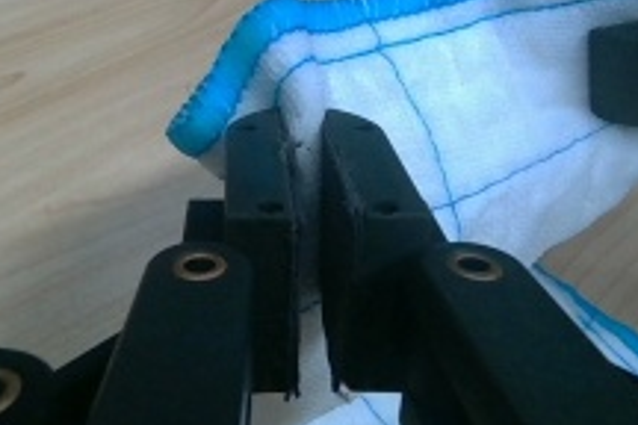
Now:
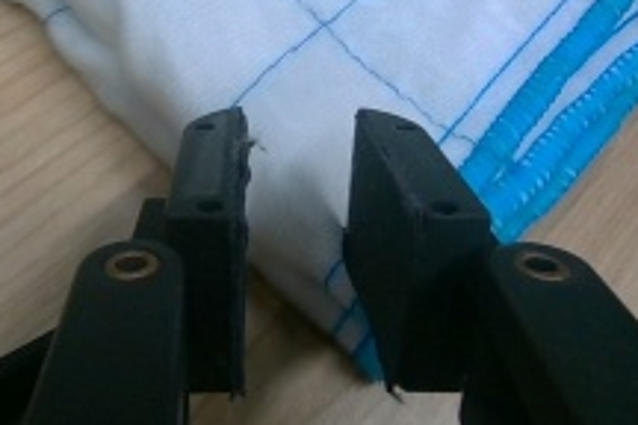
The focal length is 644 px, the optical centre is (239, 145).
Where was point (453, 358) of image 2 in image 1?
on the gripper
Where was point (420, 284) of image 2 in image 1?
on the gripper
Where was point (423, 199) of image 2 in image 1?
on the gripper
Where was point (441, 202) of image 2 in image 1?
on the gripper
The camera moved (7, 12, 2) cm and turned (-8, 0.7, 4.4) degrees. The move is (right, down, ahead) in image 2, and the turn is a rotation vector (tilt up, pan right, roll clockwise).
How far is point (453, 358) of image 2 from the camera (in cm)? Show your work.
Same point in image 1: it moves with the camera, so can't triangulate
Depth ≈ 7.5 cm
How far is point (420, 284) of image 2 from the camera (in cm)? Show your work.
Same point in image 1: it moves with the camera, so can't triangulate
Depth ≈ 7.3 cm
